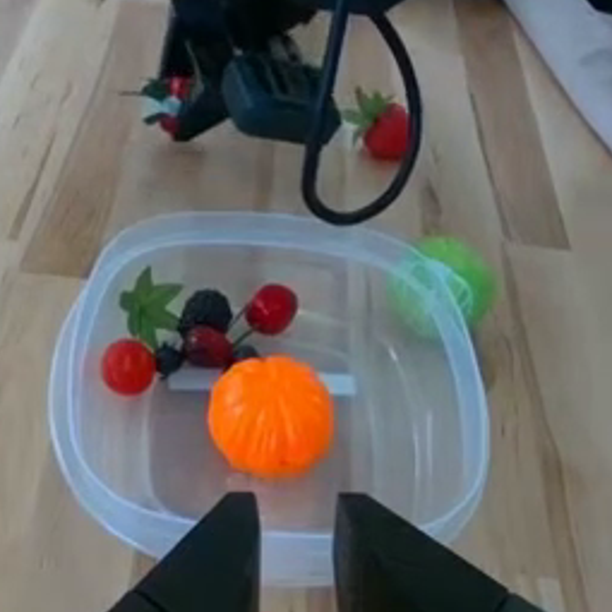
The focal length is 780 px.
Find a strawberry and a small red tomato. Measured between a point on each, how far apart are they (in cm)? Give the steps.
Strawberry: at (380, 118), depth ≈ 46.7 cm
Small red tomato: at (128, 366), depth ≈ 34.3 cm
Difference in the image plane ≈ 20.4 cm
Depth difference = 46.7 − 34.3 = 12.4 cm
Total distance = √(difference in the image plane² + depth difference²) = √(20.4² + 12.4²) = 23.9 cm
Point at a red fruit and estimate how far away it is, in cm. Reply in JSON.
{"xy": [210, 346], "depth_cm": 35.5}
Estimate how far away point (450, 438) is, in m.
0.353
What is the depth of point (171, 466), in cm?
33.1
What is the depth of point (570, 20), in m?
0.571
